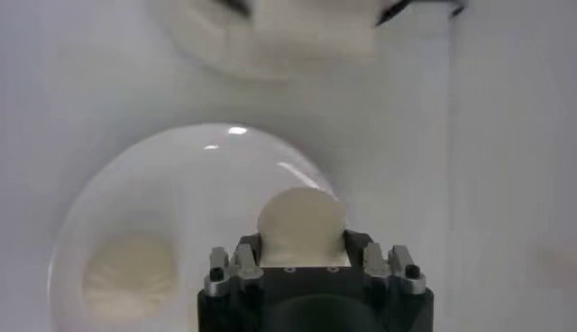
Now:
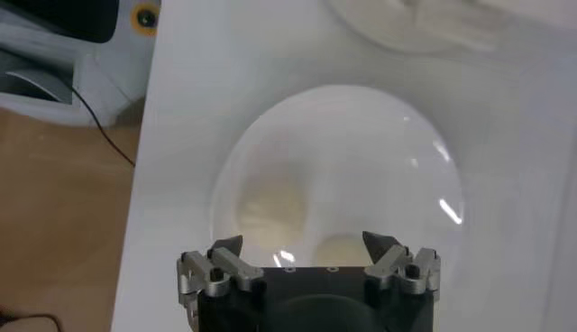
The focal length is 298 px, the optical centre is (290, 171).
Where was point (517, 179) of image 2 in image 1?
[398, 190]
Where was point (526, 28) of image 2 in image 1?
[382, 45]
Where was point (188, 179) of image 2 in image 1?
[17, 253]
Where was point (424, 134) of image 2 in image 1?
[290, 163]
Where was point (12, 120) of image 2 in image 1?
out of view
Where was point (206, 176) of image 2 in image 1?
[41, 246]
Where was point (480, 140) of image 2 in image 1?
[355, 158]
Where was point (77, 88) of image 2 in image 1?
out of view
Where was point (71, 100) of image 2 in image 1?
out of view
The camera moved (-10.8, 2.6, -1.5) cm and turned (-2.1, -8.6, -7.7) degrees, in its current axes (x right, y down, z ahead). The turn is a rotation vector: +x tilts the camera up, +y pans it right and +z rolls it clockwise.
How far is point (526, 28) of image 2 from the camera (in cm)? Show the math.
Same point in image 1: (382, 45)
Lens distortion: small
Without the rotation = (382, 45) rotated by (2.1, 8.6, 7.7) degrees = (454, 41)
Shift in x = 454 - 526 = -72 px
Pixels from centre = 454 - 290 = 164 px
Depth = (focal length * move right - pixels from centre * move ahead) / shift = (298 * (-10.8) - 164 * (-1.5)) / (-72) = (-3218.4 - (-246)) / (-72) = -2972.4 / (-72) = 41.3 cm
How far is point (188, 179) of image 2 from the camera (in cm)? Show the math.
Same point in image 1: (17, 253)
Lens distortion: small
Without the rotation = (17, 253) rotated by (2.1, 8.6, 7.7) degrees = (85, 203)
Shift in x = 85 - 188 = -103 px
Pixels from centre = 85 - 290 = -205 px
Depth = (focal length * move right - pixels from centre * move ahead) / shift = (298 * (-10.8) - (-205) * (-1.5)) / (-103) = (-3218.4 - 307.5) / (-103) = -3525.9 / (-103) = 34.2 cm
